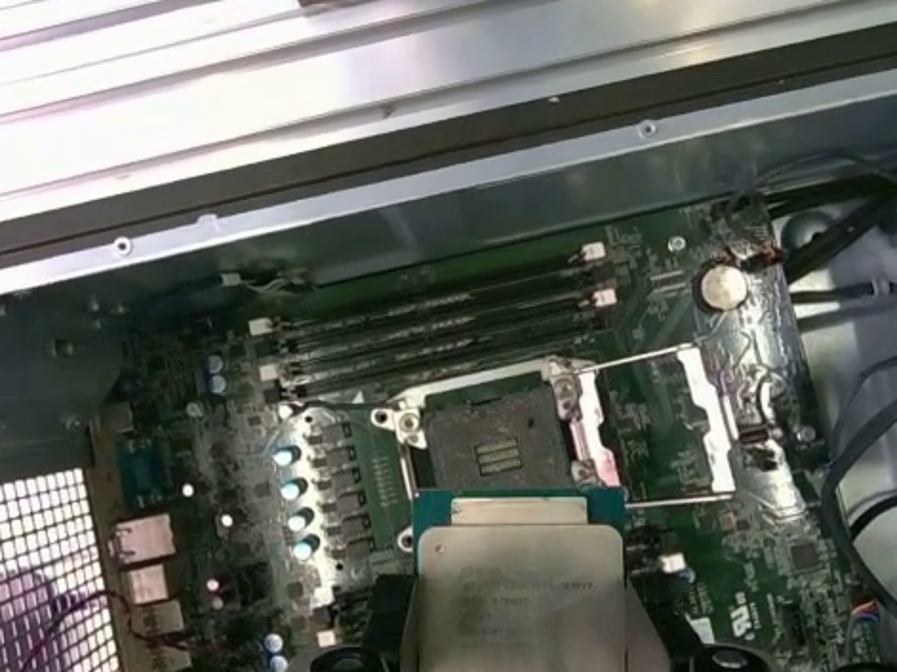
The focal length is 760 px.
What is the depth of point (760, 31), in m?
0.36
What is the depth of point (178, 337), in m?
0.34
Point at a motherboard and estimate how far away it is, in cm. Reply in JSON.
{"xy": [621, 355], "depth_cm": 33.6}
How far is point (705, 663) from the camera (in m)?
0.11
